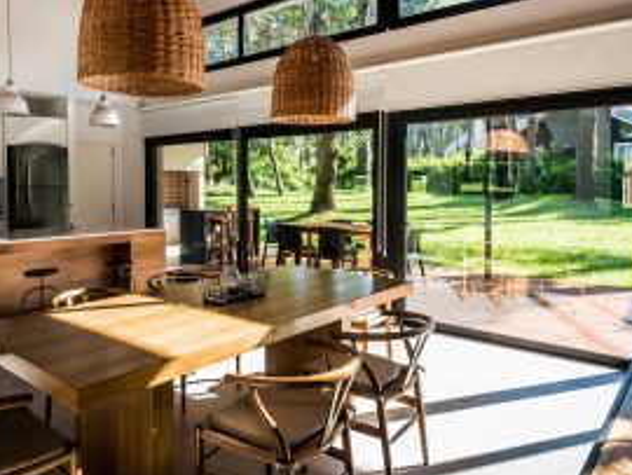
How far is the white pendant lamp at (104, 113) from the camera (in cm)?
521.9
